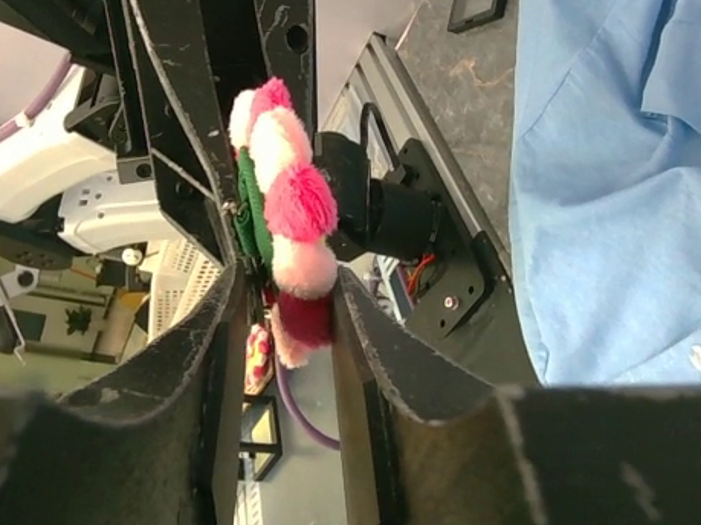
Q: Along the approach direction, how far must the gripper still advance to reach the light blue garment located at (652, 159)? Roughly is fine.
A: About 14 cm.
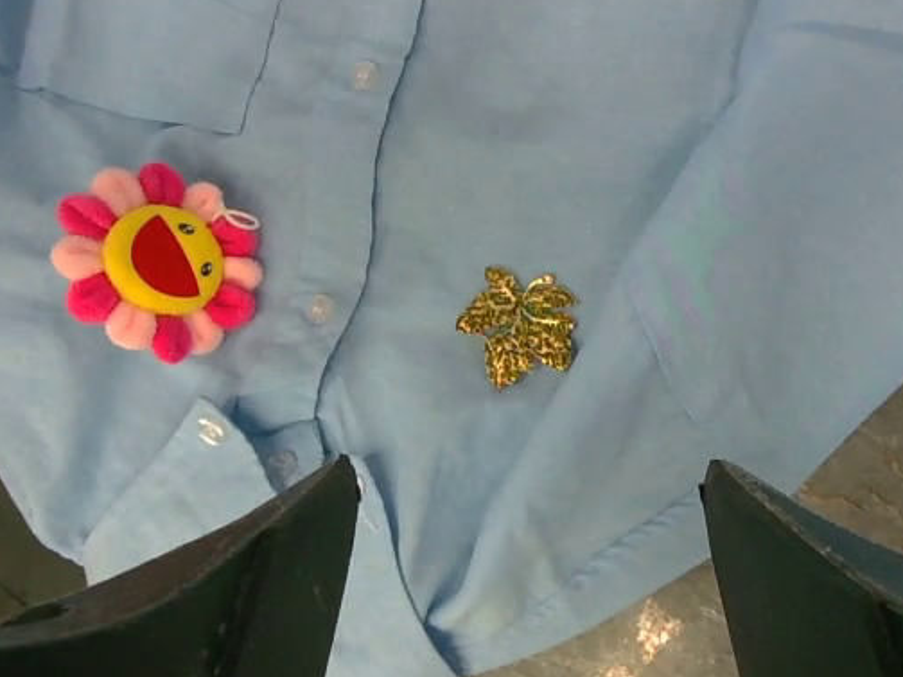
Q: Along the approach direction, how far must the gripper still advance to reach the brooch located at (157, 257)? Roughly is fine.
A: About 12 cm.
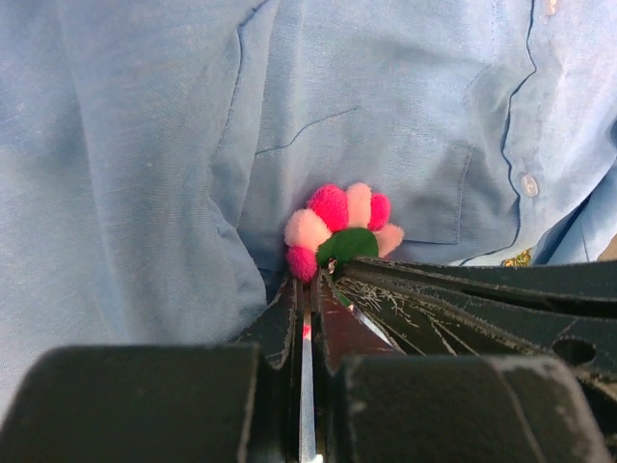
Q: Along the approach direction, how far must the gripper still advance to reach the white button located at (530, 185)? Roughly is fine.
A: About 7 cm.
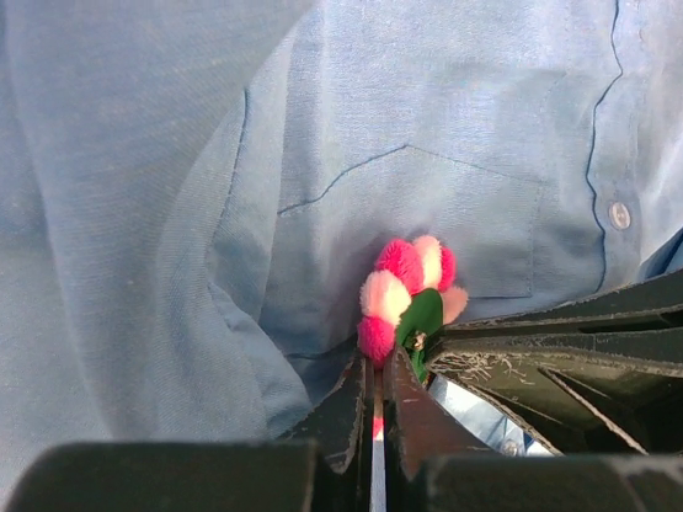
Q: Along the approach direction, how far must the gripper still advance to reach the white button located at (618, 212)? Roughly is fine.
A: About 9 cm.
